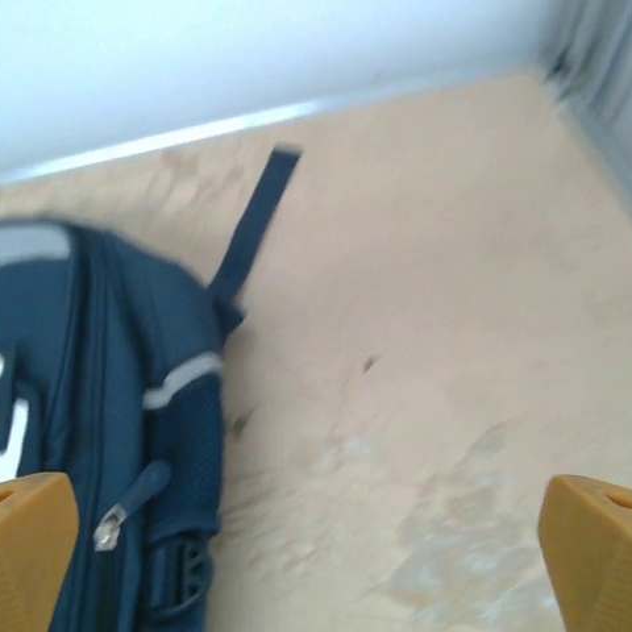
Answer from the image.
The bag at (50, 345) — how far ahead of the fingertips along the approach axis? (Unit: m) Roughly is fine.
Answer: 0.17 m more.
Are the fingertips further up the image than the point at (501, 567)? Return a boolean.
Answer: True.
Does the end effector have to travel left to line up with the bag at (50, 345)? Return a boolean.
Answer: True
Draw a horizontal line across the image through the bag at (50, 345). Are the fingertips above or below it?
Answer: The fingertips appear below the bag at (50, 345) in the image.
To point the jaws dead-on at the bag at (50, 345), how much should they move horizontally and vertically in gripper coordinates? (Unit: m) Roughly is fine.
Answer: The gripper should go 0.14 m to the left and 0.07 m down.
